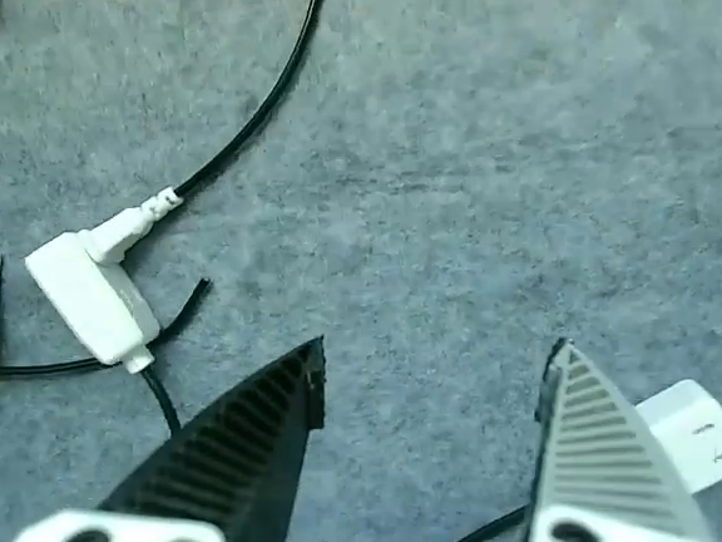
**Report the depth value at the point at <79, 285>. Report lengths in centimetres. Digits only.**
19.9

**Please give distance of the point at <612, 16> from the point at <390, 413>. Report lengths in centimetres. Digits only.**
16.2

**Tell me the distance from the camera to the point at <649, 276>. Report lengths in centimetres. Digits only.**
20.3

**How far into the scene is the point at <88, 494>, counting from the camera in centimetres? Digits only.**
24.4

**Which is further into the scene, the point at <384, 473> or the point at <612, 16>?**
point at <384, 473>

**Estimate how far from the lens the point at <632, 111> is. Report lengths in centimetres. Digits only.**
19.8

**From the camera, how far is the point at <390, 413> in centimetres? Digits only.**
22.2

